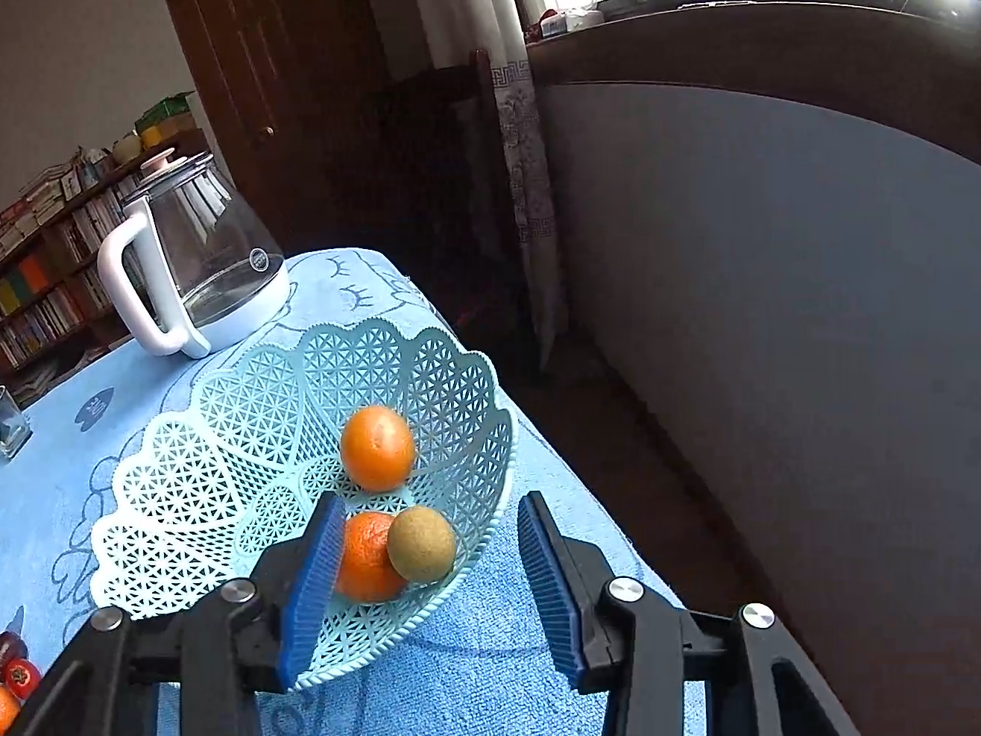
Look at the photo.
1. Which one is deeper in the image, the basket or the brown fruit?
the basket
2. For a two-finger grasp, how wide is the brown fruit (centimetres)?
2.5 centimeters
